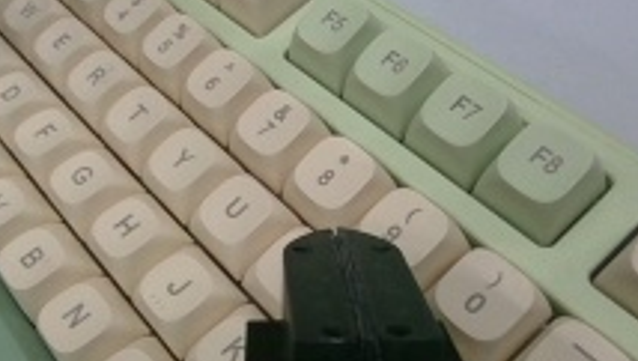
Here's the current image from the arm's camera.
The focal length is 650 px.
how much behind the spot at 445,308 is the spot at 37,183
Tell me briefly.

Around 3.8 cm deeper.

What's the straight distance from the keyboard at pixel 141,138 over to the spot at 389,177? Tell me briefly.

The distance is about 5.8 cm.

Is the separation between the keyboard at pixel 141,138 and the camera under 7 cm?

no

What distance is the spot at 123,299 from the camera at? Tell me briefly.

13.0 cm from the camera.

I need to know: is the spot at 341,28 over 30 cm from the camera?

no

